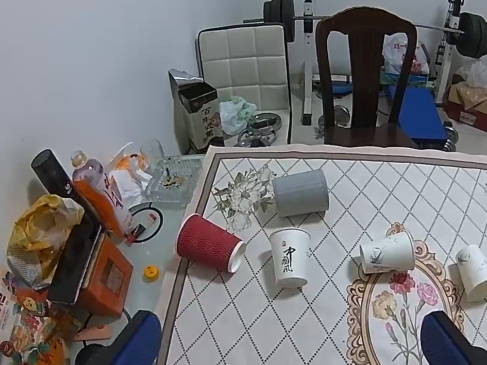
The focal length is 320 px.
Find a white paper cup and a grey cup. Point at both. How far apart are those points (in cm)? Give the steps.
White paper cup: pixel (290, 244), depth ≈ 53.7 cm
Grey cup: pixel (299, 193), depth ≈ 59.8 cm
Gap in the image plane ≈ 9.3 cm
Depth gap = 59.8 - 53.7 = 6.1 cm
Distance = sqrt(gap in the image plane^2 + depth gap^2) = sqrt(9.3^2 + 6.1^2) = 11.1 cm
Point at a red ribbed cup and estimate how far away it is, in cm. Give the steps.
Pixel: (204, 244)
Opposite edges: (204, 264), (217, 225)
Span in the image = sqrt((217 - 204)^2 + (264 - 225)^2) = 41 px
Actual span ≈ 7.3 cm
Depth = focal length * actual span / span in the image = 320 * 7.3 / 41 = 57.0 cm
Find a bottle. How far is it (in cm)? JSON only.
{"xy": [90, 179], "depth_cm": 51.2}
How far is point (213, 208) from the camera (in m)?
0.679
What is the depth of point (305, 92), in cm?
222.2
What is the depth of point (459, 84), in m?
1.891
